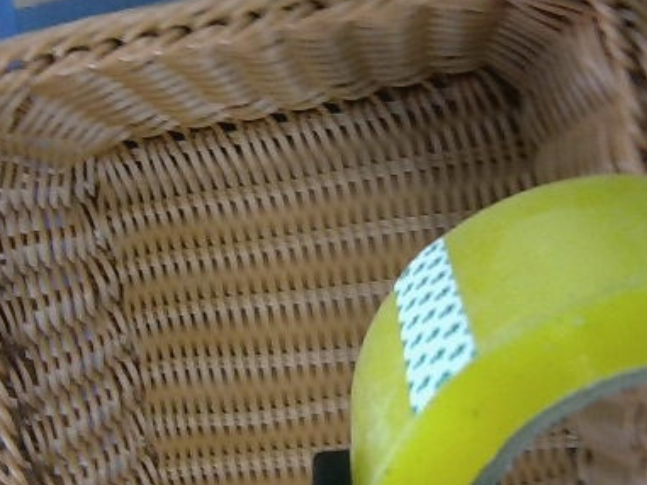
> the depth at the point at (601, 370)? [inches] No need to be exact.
5 inches, roughly.
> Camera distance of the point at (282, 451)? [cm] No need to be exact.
Looks like 32 centimetres.
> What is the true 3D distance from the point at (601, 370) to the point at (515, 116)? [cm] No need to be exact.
Just about 18 centimetres.
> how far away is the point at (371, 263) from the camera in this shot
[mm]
301 millimetres from the camera.
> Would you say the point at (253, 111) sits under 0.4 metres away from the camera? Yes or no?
yes
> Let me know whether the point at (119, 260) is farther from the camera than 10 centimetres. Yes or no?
yes
